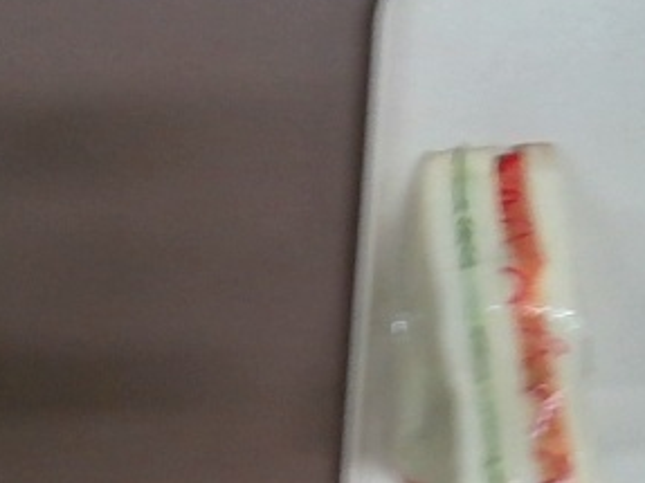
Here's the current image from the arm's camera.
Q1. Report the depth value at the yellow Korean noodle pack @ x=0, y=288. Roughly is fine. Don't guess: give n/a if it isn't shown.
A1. n/a

